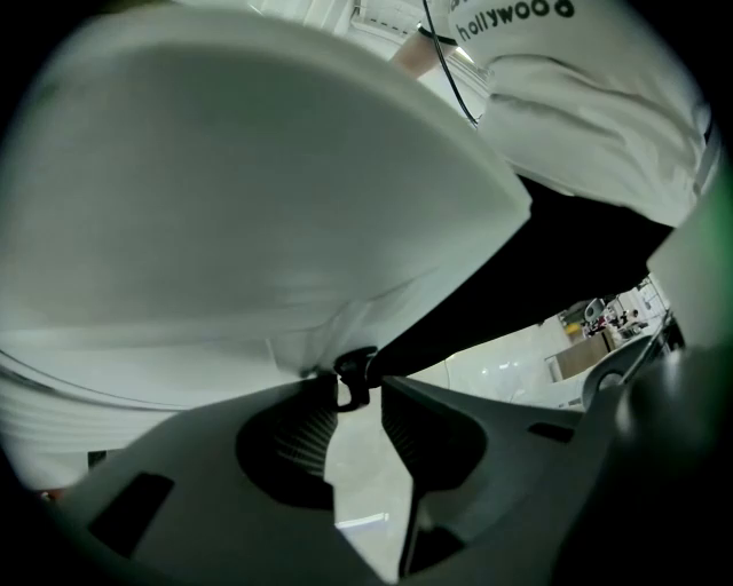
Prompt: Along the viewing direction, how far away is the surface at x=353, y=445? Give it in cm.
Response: 49.0

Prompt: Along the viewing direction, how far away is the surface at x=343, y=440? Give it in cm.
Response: 49.0

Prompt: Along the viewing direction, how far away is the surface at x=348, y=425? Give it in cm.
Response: 52.7

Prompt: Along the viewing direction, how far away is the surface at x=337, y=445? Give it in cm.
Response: 47.2

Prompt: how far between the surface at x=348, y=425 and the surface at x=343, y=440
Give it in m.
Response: 0.057

